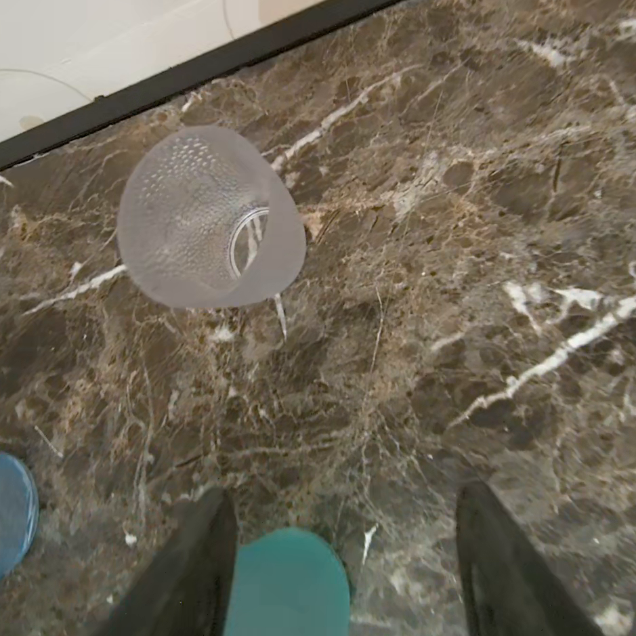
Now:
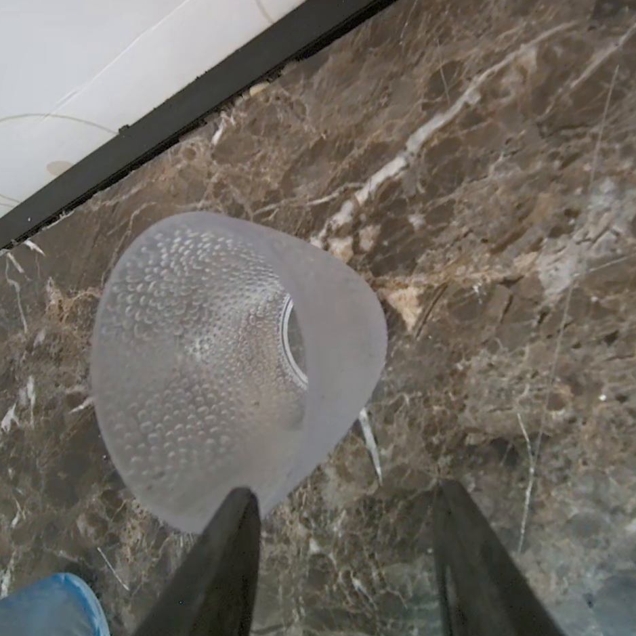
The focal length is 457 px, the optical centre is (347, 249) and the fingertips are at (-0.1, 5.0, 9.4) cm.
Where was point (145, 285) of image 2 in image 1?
[160, 176]
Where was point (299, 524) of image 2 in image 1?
[222, 378]
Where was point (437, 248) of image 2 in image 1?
[335, 187]
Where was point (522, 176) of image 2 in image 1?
[388, 147]
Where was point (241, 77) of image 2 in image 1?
[204, 73]
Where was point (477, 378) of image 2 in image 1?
[353, 267]
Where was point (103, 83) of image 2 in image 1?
[95, 58]
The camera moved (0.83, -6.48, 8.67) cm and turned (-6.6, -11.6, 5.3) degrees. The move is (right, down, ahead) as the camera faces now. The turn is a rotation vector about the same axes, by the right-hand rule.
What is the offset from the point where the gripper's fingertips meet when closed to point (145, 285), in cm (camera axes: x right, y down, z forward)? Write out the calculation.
Match in image 1: (160, 176)
Lens distortion: small
Without the rotation = (160, 176) rotated by (6.6, 11.6, -5.3) degrees = (250, 140)
Shift in y = 140 - 285 = -145 px
Pixels from centre = 140 - 249 = -109 px
Depth = (focal length * move down - pixels from centre * move ahead) / shift = (457 * (-6.48) - (-109) * 8.67) / (-145) = (-2961.36 - (-945.03)) / (-145) = -2016.33 / (-145) = 13.9 cm
Right of the camera = (x - centre x) * depth / focal length = (145 - 347) * 13.9 / 457 = -6.1 cm
Down from the camera = (y - centre y) * depth / focal length = (285 - 249) * 13.9 / 457 = 1.1 cm
Offset = (right, down, depth) - fingertips = (-6.1, 1.1, 13.9) - (-0.1, 5.0, 9.4) = (-6.0, -3.9, 4.5) cm
Is that point where the fingertips would close? no
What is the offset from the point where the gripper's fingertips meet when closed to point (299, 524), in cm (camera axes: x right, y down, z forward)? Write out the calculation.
Match in image 1: (222, 378)
Lens distortion: small
Without the rotation = (222, 378) rotated by (6.6, 11.6, -5.3) degrees = (329, 326)
Shift in y = 326 - 524 = -198 px
Pixels from centre = 326 - 249 = 77 px
Depth = (focal length * move down - pixels from centre * move ahead) / shift = (457 * (-6.48) - 77 * 8.67) / (-198) = (-2961.36 - 667.59) / (-198) = -3628.95 / (-198) = 18.3 cm
Right of the camera: about -1.9 cm
Down from the camera: about 10.3 cm
Offset = (right, down, depth) - fingertips = (-1.9, 10.3, 18.3) - (-0.1, 5.0, 9.4) = (-1.8, 5.3, 8.9) cm
Is that point where the fingertips would close? no
